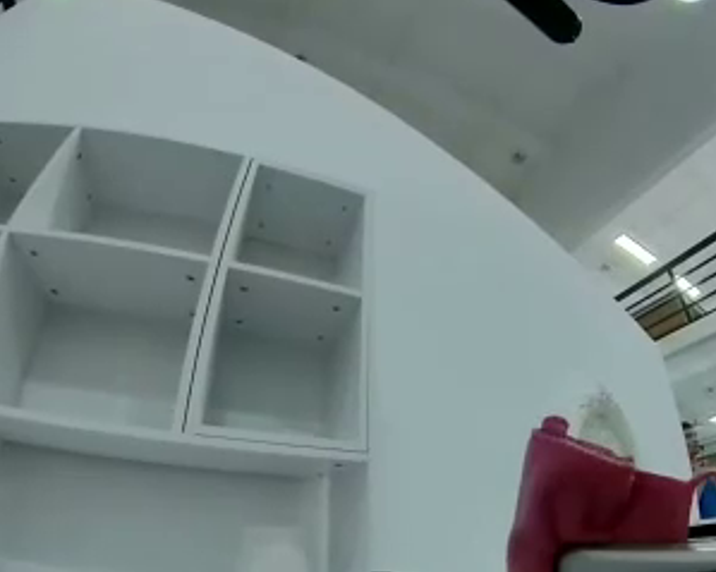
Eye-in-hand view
Q1. Work out how far pixel x=487, y=185 is from the camera's viewpoint. I need it in feet. Just the number.
A1. 5.6

Q2. distance from camera to the cloth @ x=607, y=510 in feet? Just the number.
A2. 0.3

Q3. How much is the distance from pixel x=288, y=77 to the cloth @ x=607, y=510 in feet? Just the number.
A3. 6.1

